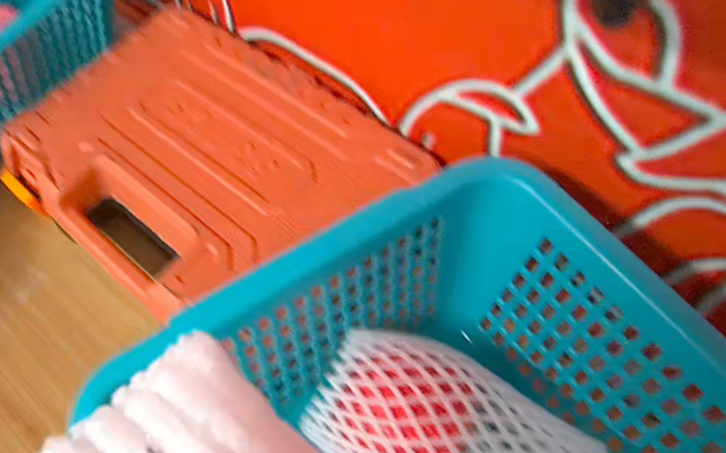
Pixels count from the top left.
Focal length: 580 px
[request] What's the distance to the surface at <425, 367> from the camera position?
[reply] 30.3 cm.
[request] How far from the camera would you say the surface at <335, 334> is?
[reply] 33.0 cm.
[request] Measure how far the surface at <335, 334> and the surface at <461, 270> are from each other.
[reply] 8.5 cm.
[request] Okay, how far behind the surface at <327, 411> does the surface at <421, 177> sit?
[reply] 9.2 cm.
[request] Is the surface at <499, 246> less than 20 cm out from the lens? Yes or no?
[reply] No.
